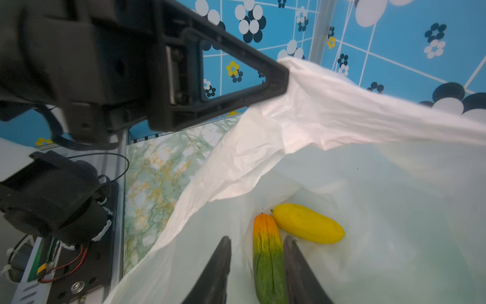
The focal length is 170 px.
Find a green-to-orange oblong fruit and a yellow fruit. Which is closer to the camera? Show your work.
Green-to-orange oblong fruit: at (269, 273), depth ≈ 24.0 cm
Yellow fruit: at (296, 219), depth ≈ 30.0 cm
Comparison: 24.0 < 30.0
Closer to the camera: green-to-orange oblong fruit
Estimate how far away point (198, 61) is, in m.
0.10
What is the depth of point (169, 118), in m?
0.10
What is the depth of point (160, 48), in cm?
8.6
